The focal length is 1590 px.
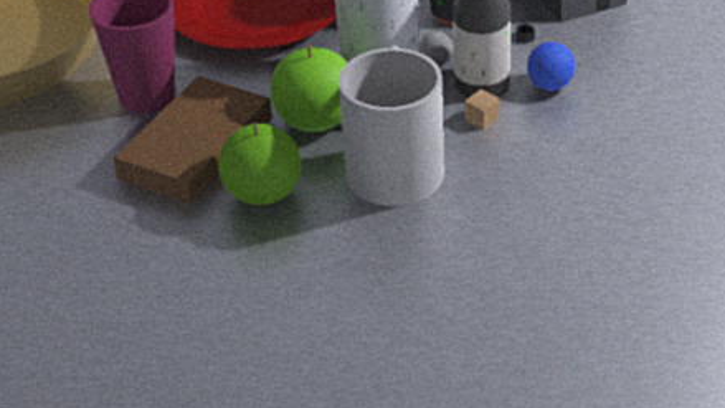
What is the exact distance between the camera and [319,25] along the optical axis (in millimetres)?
1368

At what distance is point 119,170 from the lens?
124.1 cm

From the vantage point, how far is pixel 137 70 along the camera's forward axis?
1.276 meters

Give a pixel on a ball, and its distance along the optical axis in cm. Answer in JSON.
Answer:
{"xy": [436, 47], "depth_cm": 131.9}

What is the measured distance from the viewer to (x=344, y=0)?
4.122 ft

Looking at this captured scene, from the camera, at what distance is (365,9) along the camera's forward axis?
1249 mm

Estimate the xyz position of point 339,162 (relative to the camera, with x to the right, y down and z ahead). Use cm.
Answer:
(-1.8, -3.2, 125.1)

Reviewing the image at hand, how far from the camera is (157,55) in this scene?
4.176ft

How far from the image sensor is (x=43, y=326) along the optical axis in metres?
1.132

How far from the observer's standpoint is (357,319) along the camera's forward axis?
112.0 cm
